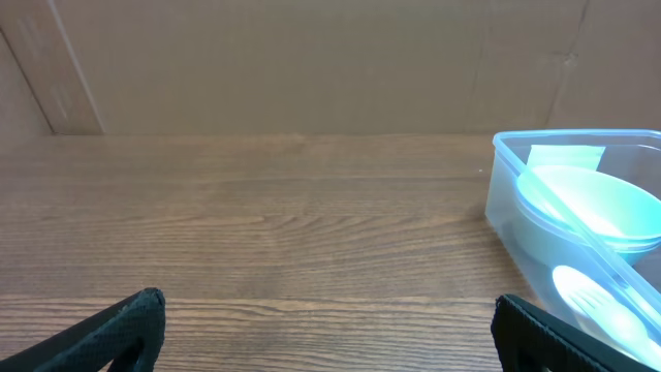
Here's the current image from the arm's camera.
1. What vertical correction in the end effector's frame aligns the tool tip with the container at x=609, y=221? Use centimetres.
Down by 10.6 centimetres.
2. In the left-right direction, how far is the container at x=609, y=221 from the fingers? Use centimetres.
Right by 28.1 centimetres.
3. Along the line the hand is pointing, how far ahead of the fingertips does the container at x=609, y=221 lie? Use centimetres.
21.5 centimetres.
